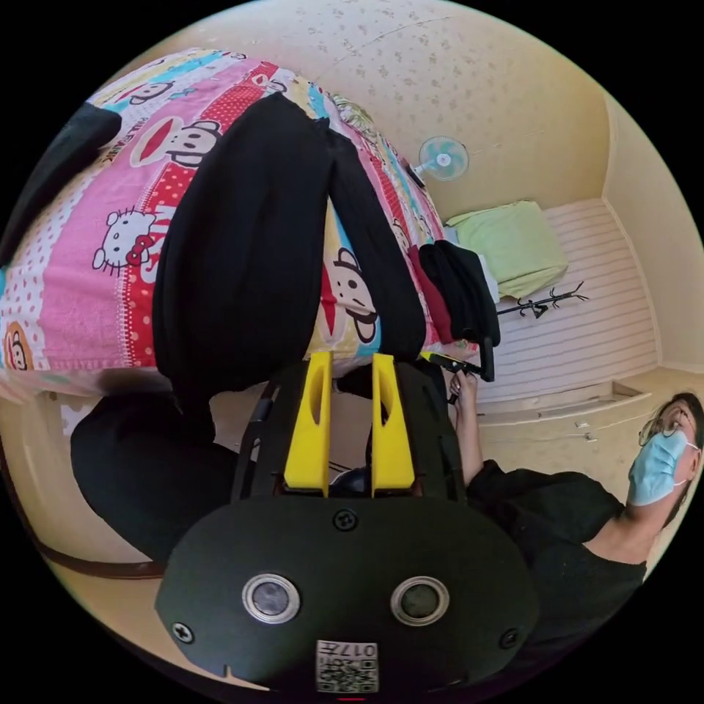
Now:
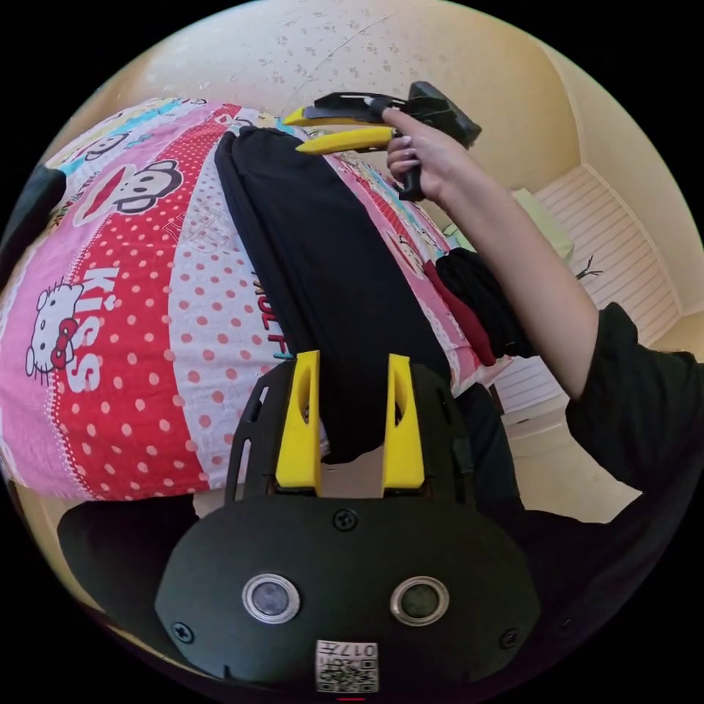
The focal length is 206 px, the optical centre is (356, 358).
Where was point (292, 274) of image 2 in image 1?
[302, 237]
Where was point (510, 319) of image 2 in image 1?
[471, 308]
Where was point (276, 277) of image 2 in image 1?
[291, 237]
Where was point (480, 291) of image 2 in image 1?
[451, 280]
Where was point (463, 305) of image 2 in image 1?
[434, 288]
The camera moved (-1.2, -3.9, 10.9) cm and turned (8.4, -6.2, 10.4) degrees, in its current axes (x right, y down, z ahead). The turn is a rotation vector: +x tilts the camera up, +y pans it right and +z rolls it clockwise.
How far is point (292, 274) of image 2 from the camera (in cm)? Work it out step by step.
Match in image 1: (302, 237)
Lens distortion: too large to triangulate
Depth ≈ 20.6 cm
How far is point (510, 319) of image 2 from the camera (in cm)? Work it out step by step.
Match in image 1: (471, 308)
Lens distortion: too large to triangulate
Depth ≈ 47.3 cm
